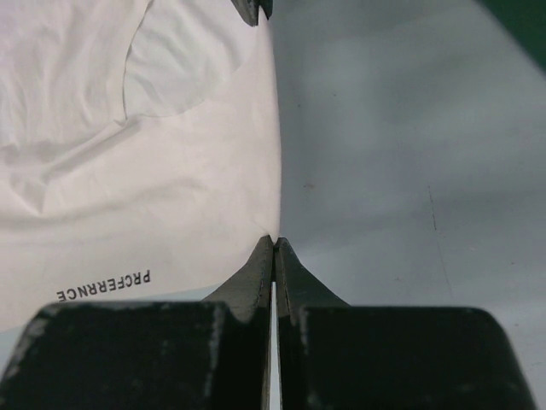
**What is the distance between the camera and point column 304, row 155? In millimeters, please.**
Maybe 200 millimeters.

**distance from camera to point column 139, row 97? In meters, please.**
Its depth is about 0.206 meters.

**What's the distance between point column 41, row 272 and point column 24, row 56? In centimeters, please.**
Approximately 14.2 centimeters.

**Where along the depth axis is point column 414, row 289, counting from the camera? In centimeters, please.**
That's 20.2 centimeters.

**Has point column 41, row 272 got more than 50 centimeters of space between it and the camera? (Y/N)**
N.

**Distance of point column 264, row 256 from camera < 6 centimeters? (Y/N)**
N.

